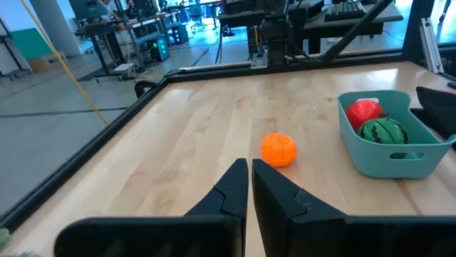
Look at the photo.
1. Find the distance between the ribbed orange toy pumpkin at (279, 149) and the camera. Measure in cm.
32.5cm
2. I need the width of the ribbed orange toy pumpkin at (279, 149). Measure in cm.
5.1cm
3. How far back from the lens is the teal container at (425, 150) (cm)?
25.1cm
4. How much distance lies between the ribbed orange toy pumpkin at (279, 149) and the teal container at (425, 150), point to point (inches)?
6.4in
